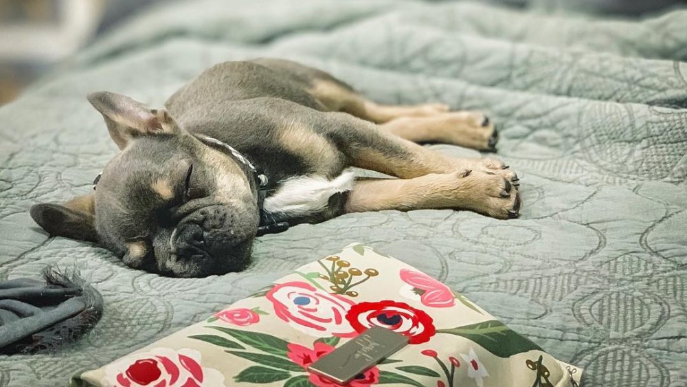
distance to the sleeping dog at x=268, y=166 minus distance to the point at x=547, y=298 ... 12.2 cm
depth to the point at x=200, y=173 ... 86.4 cm
depth at the point at x=511, y=229 ... 87.7 cm
sensor-to-point at x=220, y=138 distance ... 91.5 cm
